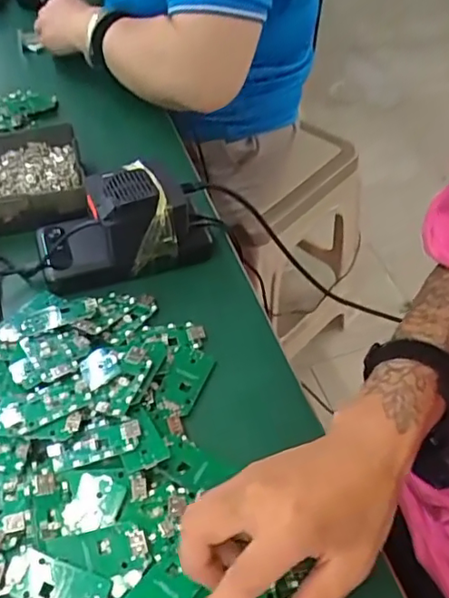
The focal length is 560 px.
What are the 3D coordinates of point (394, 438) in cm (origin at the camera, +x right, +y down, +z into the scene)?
(10.3, 8.5, 34.8)

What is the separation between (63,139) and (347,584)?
51.3cm

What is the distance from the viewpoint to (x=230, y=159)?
2.708 ft

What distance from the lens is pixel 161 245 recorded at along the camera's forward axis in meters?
0.500

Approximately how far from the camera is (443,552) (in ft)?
1.391

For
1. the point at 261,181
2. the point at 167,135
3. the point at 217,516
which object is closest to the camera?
the point at 217,516

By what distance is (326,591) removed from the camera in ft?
1.007

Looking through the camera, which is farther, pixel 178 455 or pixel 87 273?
pixel 87 273

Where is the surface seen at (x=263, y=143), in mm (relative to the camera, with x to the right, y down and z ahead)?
(55, -225, 843)

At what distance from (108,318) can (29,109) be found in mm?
369

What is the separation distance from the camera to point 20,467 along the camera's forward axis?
37.8 centimetres

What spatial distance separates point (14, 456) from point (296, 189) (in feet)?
2.390

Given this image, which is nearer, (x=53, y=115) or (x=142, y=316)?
(x=142, y=316)

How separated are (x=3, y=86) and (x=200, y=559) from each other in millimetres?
762

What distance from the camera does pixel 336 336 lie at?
1.342m

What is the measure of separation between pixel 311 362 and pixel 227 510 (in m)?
1.024

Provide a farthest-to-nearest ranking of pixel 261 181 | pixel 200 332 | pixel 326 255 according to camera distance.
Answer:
pixel 326 255, pixel 261 181, pixel 200 332

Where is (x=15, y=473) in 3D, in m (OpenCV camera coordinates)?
(-0.146, 0.122, 0.377)

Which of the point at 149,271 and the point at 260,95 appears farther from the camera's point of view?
the point at 260,95

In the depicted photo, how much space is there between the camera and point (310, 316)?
1211mm

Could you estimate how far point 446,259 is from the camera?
0.452 m

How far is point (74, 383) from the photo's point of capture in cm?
41.2

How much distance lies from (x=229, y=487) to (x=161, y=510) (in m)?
0.074
